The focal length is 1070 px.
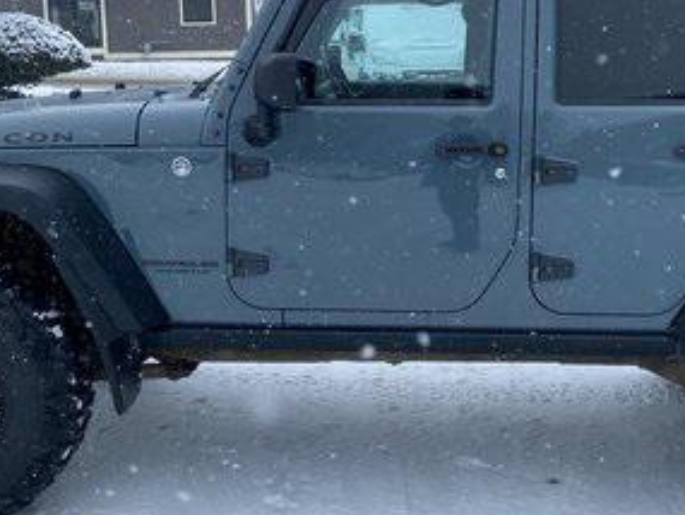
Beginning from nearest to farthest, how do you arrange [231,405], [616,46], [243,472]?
[616,46], [243,472], [231,405]

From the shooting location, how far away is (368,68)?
11.0 feet

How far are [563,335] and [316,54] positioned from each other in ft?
3.91

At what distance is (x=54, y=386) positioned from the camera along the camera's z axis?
3.41 m

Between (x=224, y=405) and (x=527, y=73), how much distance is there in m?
2.09

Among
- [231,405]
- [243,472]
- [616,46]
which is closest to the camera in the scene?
[616,46]

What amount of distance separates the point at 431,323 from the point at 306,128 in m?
0.74

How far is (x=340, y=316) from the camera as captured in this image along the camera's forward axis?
3460 mm

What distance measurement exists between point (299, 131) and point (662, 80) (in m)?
1.14

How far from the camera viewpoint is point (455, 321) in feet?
11.2

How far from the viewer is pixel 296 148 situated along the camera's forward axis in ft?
11.0

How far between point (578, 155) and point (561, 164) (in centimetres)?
6

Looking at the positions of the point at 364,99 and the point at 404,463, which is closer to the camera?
the point at 364,99

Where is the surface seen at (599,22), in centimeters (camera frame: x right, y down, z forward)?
(80, -73, 326)

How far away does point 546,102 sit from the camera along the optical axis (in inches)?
128

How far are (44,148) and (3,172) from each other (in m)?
0.15

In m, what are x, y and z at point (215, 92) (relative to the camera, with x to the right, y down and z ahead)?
(-0.41, -0.53, 3.46)

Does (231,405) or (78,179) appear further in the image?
(231,405)

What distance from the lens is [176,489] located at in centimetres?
377

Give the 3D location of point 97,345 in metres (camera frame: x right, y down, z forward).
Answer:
(-0.77, 0.27, 3.45)

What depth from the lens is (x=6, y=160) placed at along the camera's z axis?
3518mm

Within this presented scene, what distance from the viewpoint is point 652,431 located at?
4.23 m
